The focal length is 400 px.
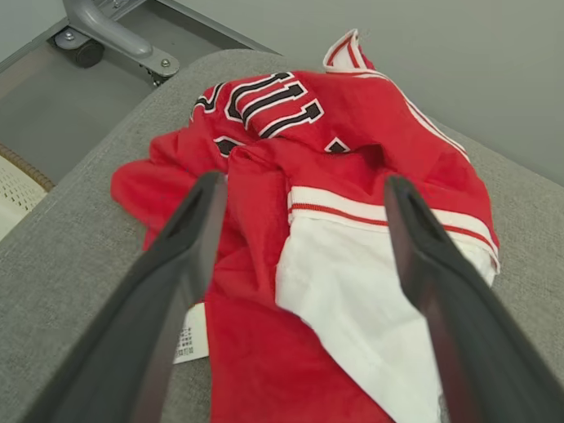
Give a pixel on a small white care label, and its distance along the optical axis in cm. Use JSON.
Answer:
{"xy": [193, 343], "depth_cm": 20.5}

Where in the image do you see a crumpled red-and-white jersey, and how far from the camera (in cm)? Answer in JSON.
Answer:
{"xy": [260, 375], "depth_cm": 19.1}

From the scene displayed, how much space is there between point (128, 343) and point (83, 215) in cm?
20.3

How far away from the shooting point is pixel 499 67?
1.516 ft

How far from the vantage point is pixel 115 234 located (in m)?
0.241

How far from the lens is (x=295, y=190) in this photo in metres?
0.200

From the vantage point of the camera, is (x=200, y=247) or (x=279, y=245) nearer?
(x=200, y=247)

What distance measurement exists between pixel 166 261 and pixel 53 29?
0.585 meters

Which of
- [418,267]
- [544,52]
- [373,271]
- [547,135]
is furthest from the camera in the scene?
[547,135]

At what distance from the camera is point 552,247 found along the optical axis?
0.260m

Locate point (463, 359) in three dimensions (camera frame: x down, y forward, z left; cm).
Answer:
(2.6, 7.1, -3.2)

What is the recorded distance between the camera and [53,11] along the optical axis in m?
0.496

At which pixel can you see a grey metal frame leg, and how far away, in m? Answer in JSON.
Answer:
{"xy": [98, 8], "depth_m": 0.544}

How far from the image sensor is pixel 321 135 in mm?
223

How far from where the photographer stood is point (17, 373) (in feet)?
0.671

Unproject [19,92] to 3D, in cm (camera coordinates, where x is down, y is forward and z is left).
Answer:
(-20.1, 65.8, 44.6)

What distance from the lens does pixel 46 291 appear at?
0.731 ft

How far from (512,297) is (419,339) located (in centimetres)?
8.7

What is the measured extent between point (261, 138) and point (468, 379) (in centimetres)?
17.7

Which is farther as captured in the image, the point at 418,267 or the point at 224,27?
the point at 224,27
